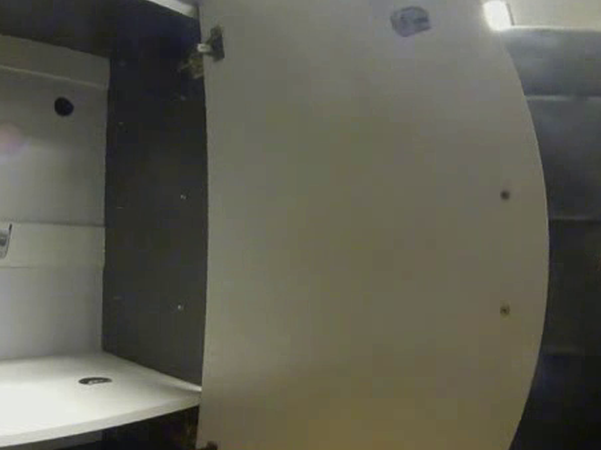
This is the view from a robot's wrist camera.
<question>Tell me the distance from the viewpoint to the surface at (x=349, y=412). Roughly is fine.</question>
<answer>0.37 meters</answer>
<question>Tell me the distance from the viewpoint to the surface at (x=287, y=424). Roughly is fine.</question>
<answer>0.41 meters</answer>
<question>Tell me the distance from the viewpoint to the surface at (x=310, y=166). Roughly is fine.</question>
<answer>0.43 meters</answer>
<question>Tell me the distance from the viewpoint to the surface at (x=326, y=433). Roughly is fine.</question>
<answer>0.38 meters</answer>
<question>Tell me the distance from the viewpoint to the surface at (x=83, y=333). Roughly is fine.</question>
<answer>0.61 meters</answer>
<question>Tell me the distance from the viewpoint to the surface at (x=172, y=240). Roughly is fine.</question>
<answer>0.55 meters</answer>
